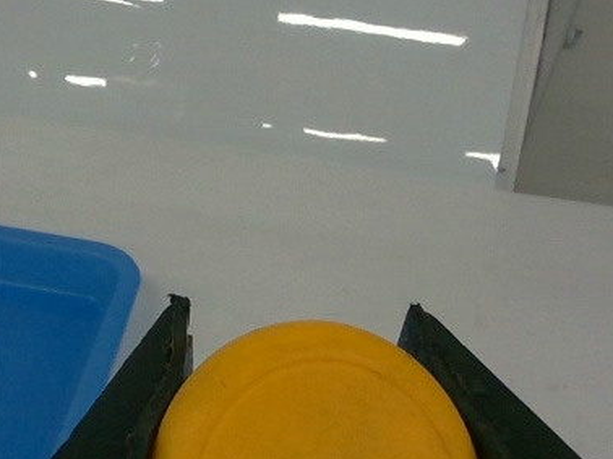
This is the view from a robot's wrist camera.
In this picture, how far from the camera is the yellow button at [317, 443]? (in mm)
73

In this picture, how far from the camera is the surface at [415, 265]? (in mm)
525

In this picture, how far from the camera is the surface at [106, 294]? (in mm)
408

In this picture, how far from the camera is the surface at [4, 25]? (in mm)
589

